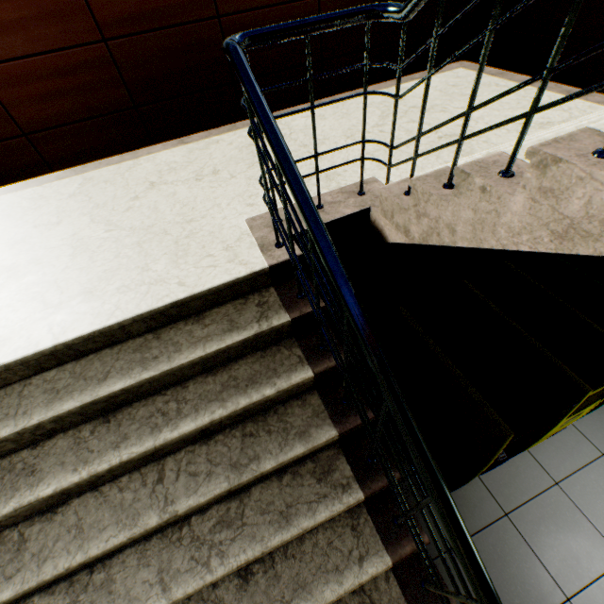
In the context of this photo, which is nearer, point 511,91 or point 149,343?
point 511,91

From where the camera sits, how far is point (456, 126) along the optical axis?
270 cm

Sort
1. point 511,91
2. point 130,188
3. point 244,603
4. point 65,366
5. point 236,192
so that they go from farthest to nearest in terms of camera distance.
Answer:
point 130,188 → point 236,192 → point 65,366 → point 244,603 → point 511,91

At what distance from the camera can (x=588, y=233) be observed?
0.92m

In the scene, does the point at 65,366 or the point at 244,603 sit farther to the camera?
the point at 65,366

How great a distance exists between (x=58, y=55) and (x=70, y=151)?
77 centimetres

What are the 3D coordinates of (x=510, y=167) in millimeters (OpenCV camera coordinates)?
(803, -519, 1165)

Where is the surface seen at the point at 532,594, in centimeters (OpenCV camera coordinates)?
(154, 195, 202)

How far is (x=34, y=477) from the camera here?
1.50 metres

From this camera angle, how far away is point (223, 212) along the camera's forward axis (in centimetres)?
221

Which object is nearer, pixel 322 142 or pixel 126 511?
pixel 126 511

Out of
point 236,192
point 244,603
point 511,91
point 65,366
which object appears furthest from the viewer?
point 236,192

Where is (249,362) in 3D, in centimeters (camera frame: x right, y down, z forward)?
(-31, 36, 178)

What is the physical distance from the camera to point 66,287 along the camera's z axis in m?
1.87

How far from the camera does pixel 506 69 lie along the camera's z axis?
347cm

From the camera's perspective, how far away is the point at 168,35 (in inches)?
106

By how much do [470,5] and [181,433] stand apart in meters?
2.18

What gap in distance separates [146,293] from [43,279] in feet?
2.58

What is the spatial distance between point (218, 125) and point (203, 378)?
9.45 ft

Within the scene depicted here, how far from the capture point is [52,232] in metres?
2.30

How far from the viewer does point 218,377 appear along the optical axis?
1745 mm

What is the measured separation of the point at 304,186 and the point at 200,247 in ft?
3.68

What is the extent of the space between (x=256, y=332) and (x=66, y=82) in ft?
9.56
